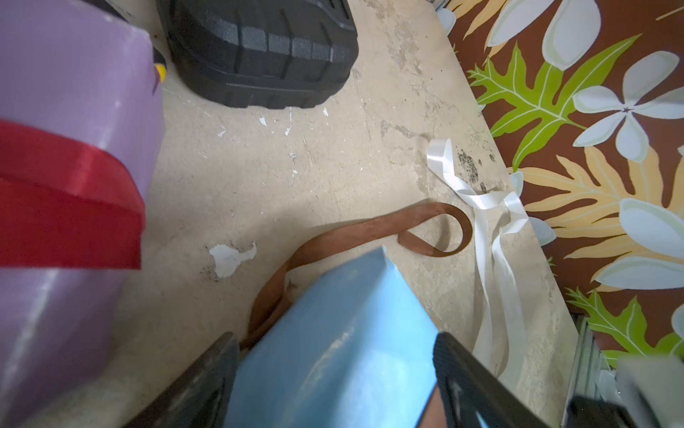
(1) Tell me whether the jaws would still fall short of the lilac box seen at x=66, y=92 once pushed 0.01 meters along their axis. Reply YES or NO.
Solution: YES
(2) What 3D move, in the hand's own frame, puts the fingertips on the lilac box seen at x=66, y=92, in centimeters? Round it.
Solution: Left by 9 centimeters, up by 9 centimeters and forward by 2 centimeters
